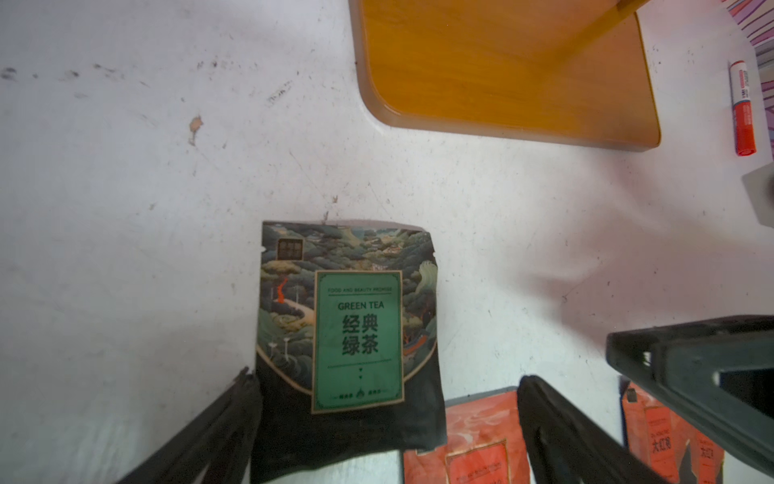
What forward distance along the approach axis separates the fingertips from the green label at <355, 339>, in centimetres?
About 1.9 cm.

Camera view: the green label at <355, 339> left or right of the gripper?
Left for the green label at <355, 339>.

